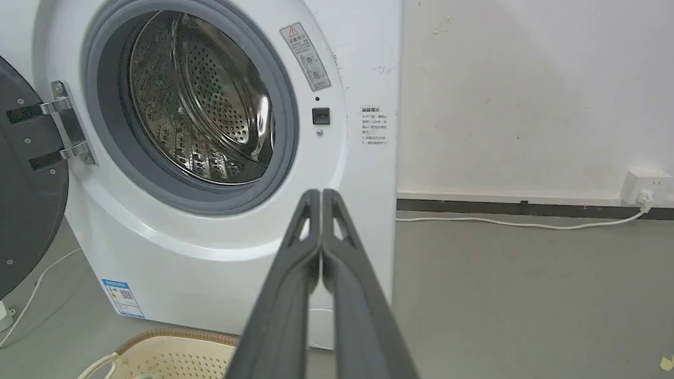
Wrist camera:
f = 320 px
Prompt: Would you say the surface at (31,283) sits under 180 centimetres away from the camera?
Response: Yep.

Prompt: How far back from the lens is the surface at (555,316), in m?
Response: 0.687 metres.

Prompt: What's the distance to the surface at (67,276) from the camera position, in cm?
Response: 84.8 centimetres.

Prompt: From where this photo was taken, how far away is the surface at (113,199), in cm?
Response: 53.1 centimetres.

